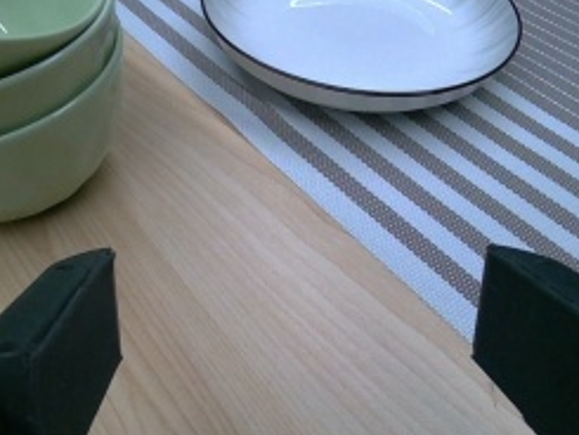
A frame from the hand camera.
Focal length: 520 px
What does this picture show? The picture shows a robot gripper's view of a wooden table holding stacked green bowls and a dark-rimmed white dish on a striped mat.
Please tell me the depth of the spot at (426, 114) as seen from the camera. That's 292 mm.
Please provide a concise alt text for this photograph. Green bowls and a white dish with a dark rim on a wooden table with a striped mat.
the depth at the white plate at (362, 22)? Estimated at 339 mm.
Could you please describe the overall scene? A light wooden tabletop is partly covered by a striped grey and white mat, on which a shallow white dish with a dark rim rests. A stack of pale green bowls stands on the bare wood at the upper left. Two dark gripper fingers extend into view from the lower left and lower right.
